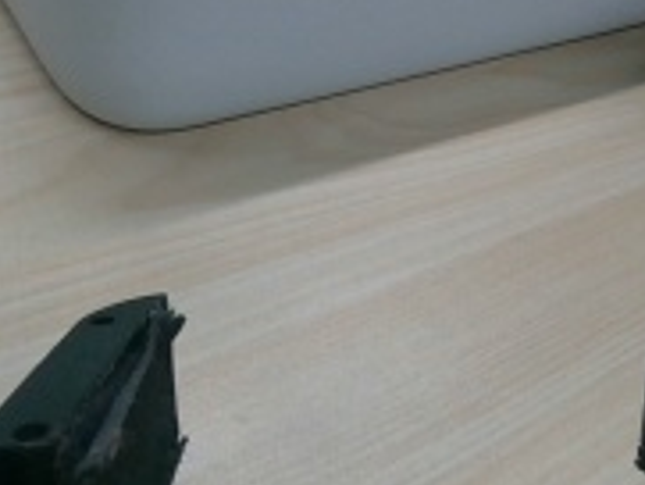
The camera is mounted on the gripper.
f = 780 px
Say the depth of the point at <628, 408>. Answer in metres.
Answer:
0.215 meters
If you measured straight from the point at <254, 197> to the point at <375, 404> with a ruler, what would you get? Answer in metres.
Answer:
0.072 meters
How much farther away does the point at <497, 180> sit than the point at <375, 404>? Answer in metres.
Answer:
0.069 meters
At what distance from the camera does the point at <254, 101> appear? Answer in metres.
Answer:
0.239 meters
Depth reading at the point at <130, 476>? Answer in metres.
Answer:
0.082 meters
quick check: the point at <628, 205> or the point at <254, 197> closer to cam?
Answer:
the point at <254, 197>
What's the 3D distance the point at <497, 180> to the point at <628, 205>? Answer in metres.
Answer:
0.052 meters
